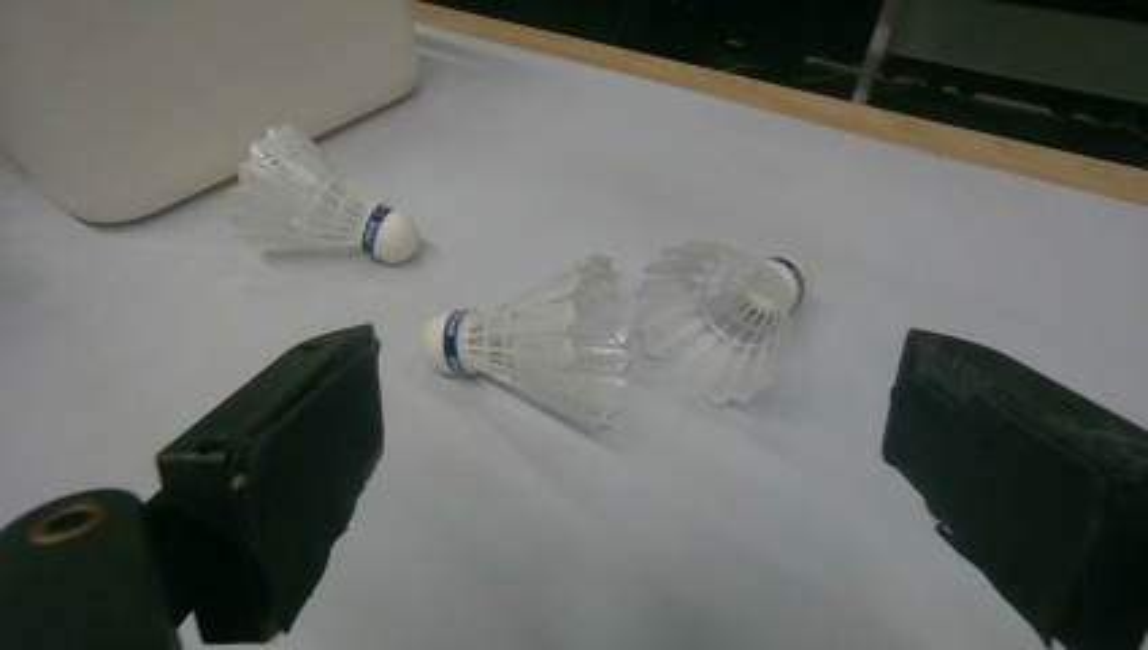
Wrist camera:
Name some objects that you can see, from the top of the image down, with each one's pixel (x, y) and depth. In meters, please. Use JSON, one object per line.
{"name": "white plastic container", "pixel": [112, 109], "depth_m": 0.280}
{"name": "white shuttlecock", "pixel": [288, 199], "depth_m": 0.271}
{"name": "white shuttlecock", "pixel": [718, 315], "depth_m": 0.260}
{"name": "white shuttlecock", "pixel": [559, 345], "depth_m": 0.193}

